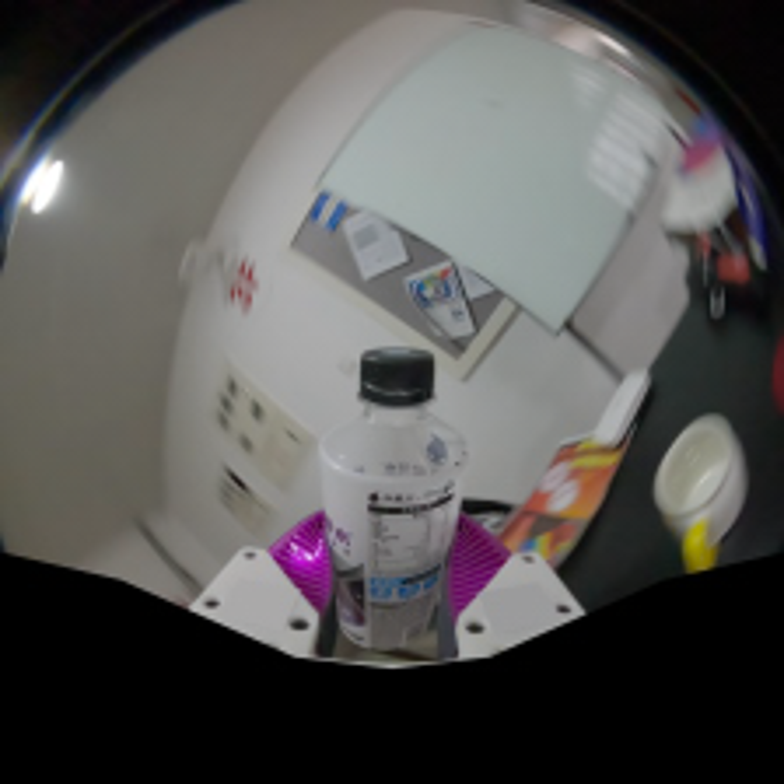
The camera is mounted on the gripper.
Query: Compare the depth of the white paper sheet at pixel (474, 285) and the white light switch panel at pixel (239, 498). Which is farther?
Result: the white light switch panel
